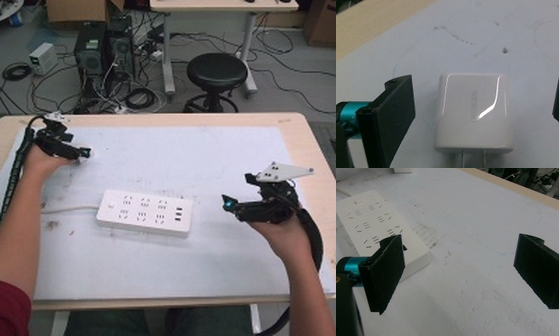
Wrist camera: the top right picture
Please determine how far apart the small white plug-in charger located at <473, 111> and pixel <454, 37> are.
87 millimetres
Estimate how far from the lens the small white plug-in charger located at <473, 111> is.
112 millimetres
So how far away from us is pixel <419, 136> in this picture?
136 millimetres
Estimate the distance from the camera to pixel <454, 37>.
174 millimetres
Pixel <382, 105> is less than 40 millimetres from camera, true?
no
pixel <507, 154> further from lens than pixel <490, 17>
no
From where this photo was taken, how far away is pixel <343, 81>?
163 millimetres
